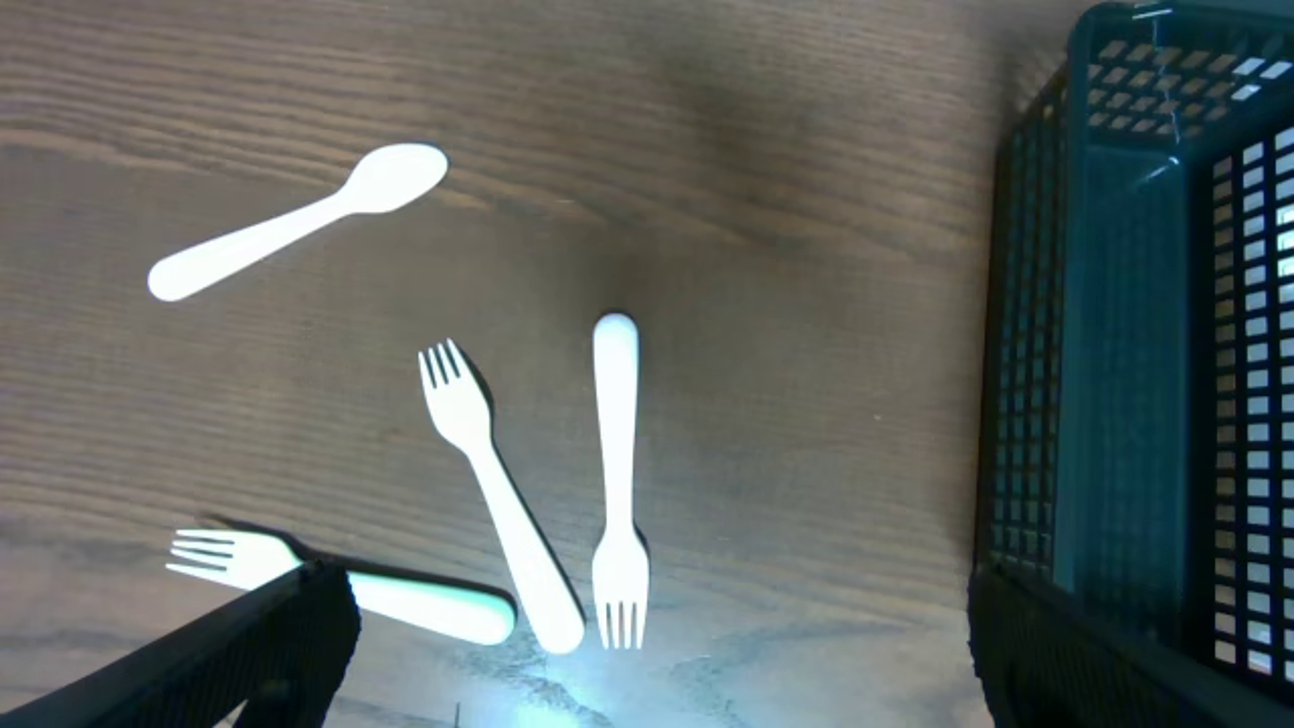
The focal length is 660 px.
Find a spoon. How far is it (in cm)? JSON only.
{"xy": [397, 172], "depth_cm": 34.0}
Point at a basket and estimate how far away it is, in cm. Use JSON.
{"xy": [1139, 433], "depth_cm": 32.6}
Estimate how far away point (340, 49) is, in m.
0.353
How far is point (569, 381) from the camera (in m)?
0.328
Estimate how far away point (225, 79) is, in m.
0.348
